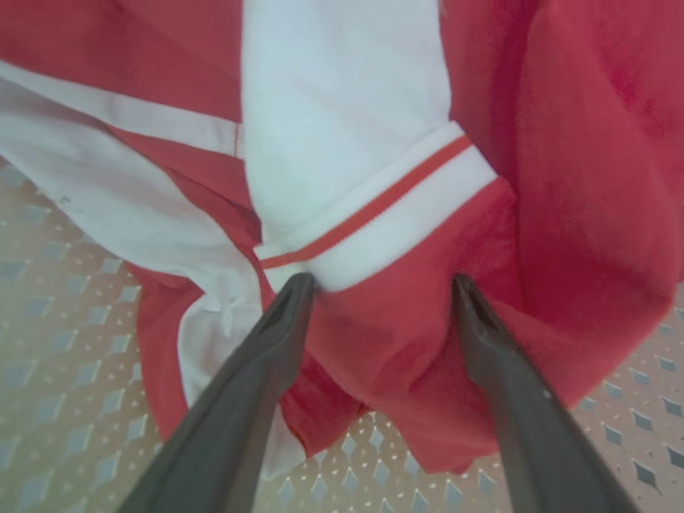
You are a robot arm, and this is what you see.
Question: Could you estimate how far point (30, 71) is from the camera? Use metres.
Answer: Approximately 0.102 m

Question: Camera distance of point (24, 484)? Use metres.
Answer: Approximately 0.092 m

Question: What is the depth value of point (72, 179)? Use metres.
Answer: Approximately 0.118 m

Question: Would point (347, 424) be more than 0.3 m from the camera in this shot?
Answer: No

